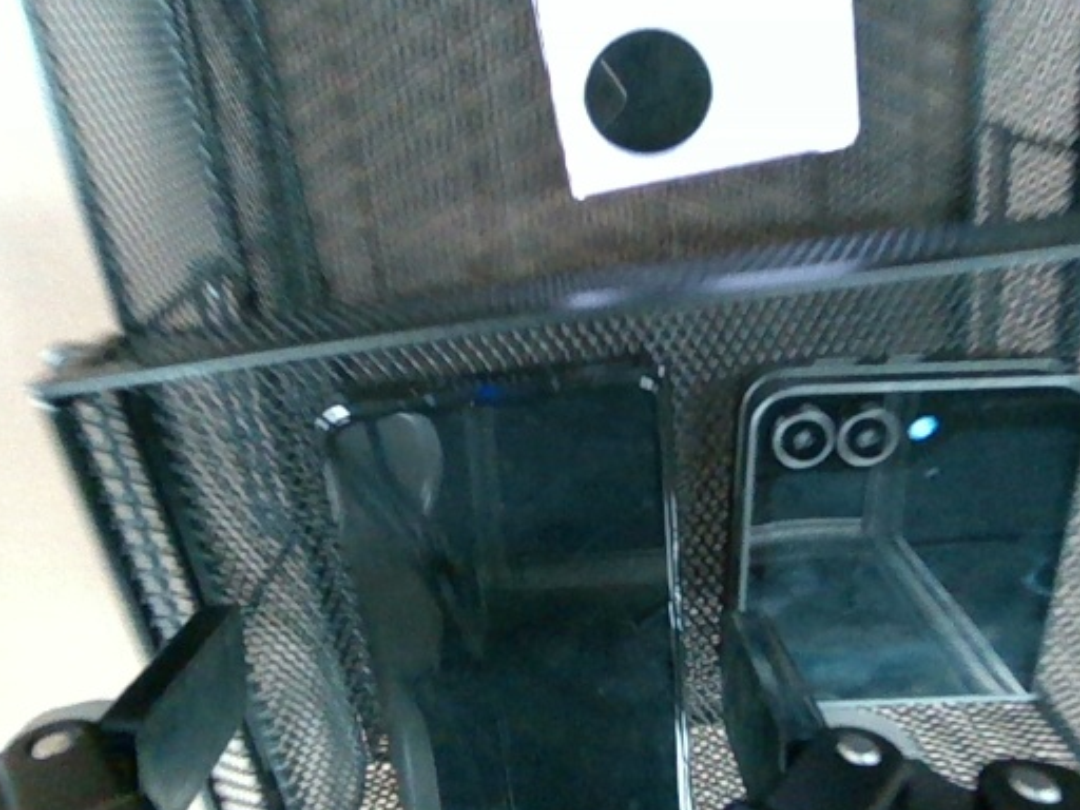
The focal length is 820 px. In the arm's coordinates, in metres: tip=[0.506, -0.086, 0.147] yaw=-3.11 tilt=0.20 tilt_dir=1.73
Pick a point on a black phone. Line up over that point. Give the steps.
Black phone: at (505, 505)
Spot straight below the gripper: (494, 560)
Offset right in the picture ≈ 0.002 m
Offset up in the picture ≈ 0.015 m
Picture right, in the arm's axes = (cos(yaw), sin(yaw)) = (cos(-3.11), sin(-3.11)) = (-1.000, -0.032)
Picture up, in the arm's axes = (-sin(yaw), cos(yaw)) = (0.032, -1.000)
Move = offset right × picture right + offset up × picture up = 0.002 × (-1.000, -0.032) + 0.015 × (0.032, -1.000) = (-0.002, -0.015) m
Target = tip + move = (0.506, -0.086) + (-0.002, -0.015) = (0.504, -0.101) m
Distance to move = √((-0.002)² + (-0.015)²) = 0.015 m
Already lined up (within 0.02 m)? 0.015 < 0.02, so yes
